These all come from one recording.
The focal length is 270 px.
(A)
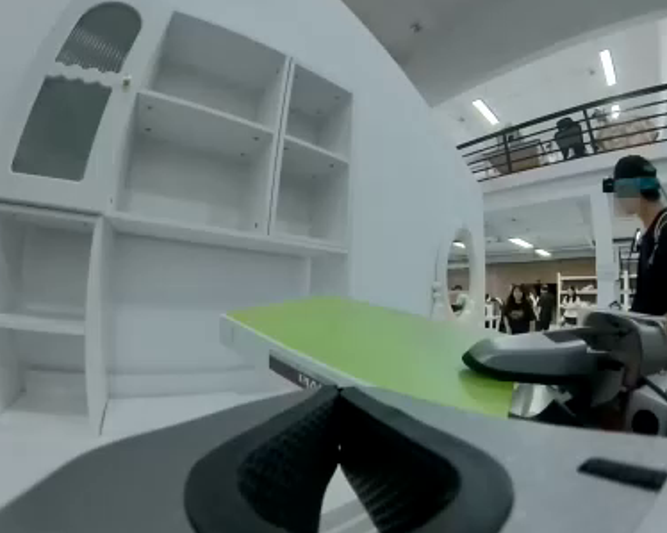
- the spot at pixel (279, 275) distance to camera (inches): 39.4
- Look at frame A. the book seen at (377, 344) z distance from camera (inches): 8.3
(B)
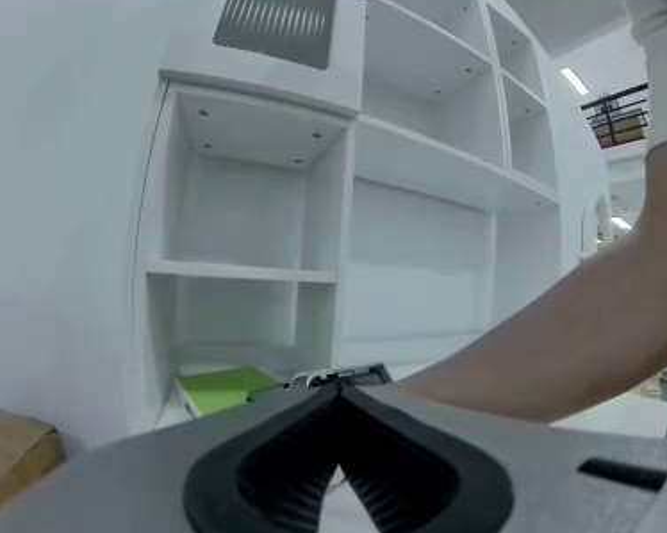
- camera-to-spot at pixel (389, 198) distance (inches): 27.2
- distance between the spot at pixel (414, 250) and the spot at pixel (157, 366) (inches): 25.9
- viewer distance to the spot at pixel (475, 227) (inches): 32.4
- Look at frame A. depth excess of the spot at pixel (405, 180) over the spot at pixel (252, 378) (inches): 23.9
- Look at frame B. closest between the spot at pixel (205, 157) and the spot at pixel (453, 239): spot at pixel (205, 157)
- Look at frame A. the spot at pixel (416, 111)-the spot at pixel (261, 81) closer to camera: spot at pixel (261, 81)
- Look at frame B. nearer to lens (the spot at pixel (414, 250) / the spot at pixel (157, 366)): spot at pixel (157, 366)
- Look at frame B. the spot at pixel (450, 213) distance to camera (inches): 30.4
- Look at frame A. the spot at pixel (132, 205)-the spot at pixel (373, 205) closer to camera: spot at pixel (132, 205)
